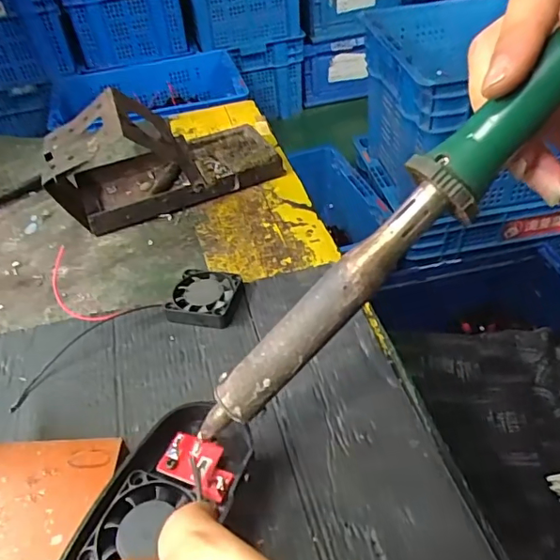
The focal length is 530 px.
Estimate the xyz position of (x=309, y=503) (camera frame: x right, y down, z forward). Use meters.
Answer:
(0.013, 0.100, 0.237)

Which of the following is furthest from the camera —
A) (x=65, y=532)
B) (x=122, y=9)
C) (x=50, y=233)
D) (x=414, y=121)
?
(x=122, y=9)

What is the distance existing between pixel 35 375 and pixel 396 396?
0.203 meters

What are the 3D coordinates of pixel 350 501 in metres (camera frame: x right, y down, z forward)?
(0.032, 0.099, 0.235)

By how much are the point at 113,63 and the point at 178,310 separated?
1.685 metres

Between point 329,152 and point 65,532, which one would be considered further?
point 329,152

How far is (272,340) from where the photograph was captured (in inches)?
8.37

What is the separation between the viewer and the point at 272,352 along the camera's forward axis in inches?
8.30

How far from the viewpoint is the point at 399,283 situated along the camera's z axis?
3.499ft

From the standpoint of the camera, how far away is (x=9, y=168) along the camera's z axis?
48.1 centimetres

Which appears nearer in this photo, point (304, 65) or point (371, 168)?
point (371, 168)

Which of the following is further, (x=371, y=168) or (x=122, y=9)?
(x=122, y=9)

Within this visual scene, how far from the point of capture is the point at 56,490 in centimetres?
22.8

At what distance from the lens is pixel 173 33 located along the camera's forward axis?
1.737 metres

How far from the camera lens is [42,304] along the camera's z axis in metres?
0.353

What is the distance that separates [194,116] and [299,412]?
36.2 cm

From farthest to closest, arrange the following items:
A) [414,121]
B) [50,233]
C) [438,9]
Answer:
[438,9]
[414,121]
[50,233]

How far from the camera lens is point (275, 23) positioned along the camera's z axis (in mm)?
1807

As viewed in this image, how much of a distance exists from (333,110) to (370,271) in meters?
2.001

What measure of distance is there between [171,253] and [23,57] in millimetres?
1605

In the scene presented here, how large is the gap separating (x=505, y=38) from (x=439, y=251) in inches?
37.05

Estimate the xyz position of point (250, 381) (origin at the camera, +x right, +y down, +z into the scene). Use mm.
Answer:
(-12, 41, 212)

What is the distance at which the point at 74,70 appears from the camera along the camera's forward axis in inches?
68.02
